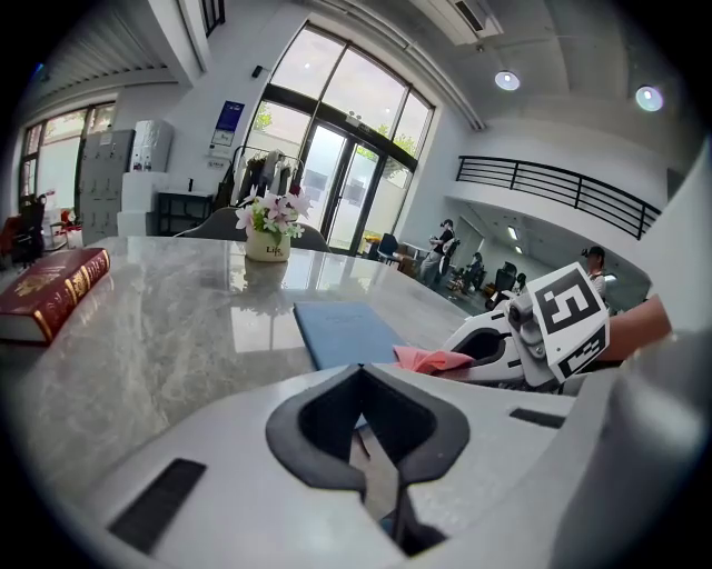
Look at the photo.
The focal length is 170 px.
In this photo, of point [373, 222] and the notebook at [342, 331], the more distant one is point [373, 222].
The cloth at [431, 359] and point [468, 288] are 5.79 meters apart.
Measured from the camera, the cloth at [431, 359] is 0.16 meters away.
